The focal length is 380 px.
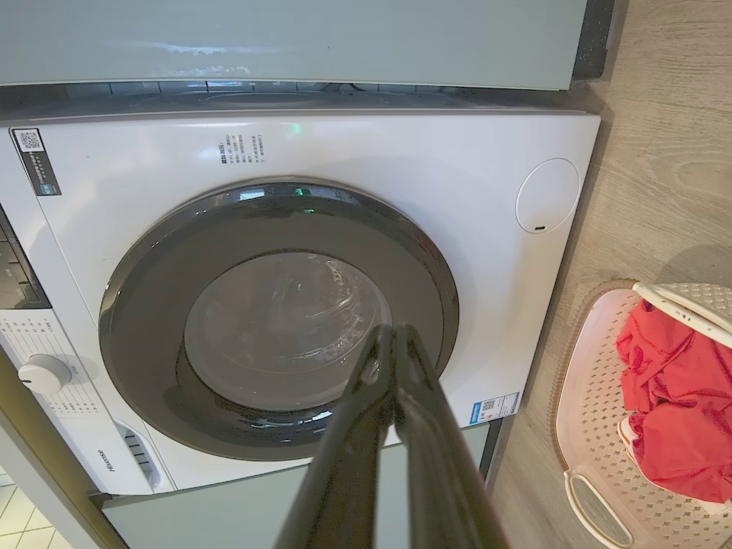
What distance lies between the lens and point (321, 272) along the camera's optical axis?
53.9 cm

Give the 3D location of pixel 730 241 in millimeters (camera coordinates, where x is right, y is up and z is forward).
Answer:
(398, 36, 377)

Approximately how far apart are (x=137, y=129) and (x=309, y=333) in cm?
34.7

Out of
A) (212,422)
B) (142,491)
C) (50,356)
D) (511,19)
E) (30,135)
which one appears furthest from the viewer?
(142,491)

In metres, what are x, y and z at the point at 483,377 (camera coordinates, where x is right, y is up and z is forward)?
(0.223, -0.195, 0.702)

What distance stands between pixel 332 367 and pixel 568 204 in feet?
1.50

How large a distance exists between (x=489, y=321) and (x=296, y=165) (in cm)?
40.5

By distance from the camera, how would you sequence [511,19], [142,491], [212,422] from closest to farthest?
[511,19]
[212,422]
[142,491]

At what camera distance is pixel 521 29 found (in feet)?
1.44

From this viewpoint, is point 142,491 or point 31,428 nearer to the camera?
point 31,428

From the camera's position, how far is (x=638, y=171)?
1.583 ft

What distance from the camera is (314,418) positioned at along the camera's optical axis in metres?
0.65

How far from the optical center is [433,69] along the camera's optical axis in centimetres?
44.0

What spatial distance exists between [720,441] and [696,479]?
0.204 feet

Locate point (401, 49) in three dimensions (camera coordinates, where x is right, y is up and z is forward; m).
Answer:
(0.040, 0.258, 0.426)

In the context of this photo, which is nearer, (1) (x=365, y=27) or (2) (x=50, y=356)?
(1) (x=365, y=27)

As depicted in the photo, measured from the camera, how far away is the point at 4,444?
0.52 m

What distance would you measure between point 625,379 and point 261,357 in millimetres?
508

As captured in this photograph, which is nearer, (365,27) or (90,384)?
(365,27)

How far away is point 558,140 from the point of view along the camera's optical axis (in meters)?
0.50

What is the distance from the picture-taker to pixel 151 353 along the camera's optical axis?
0.50m

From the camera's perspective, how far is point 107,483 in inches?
24.89

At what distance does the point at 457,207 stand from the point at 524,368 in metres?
0.39
